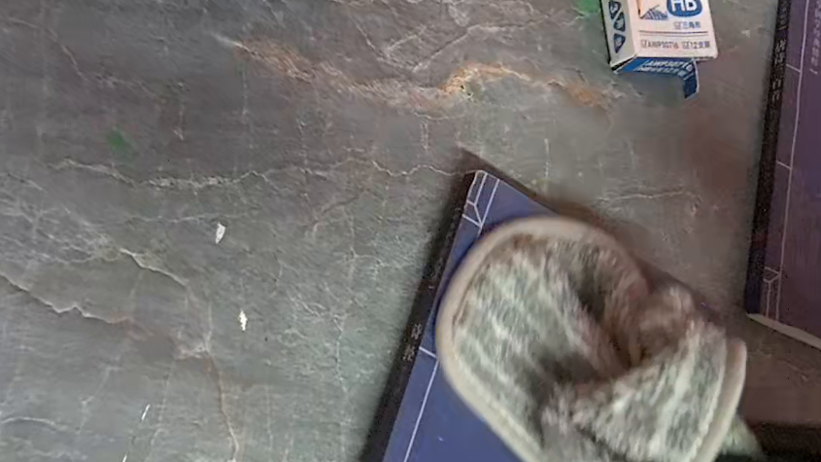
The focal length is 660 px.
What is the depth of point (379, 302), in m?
0.24
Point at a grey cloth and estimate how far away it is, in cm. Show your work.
Pixel: (585, 353)
Endpoints: (511, 447), (676, 282)
Span in pixels = sqrt((676 - 511)**2 + (447 - 282)**2) = 233 px
Real span ~ 8.1 cm
Distance = focal length * real span / span in pixels = 660 * 8.1 / 233 = 22.9 cm
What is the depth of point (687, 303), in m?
0.23
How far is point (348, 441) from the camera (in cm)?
23.1
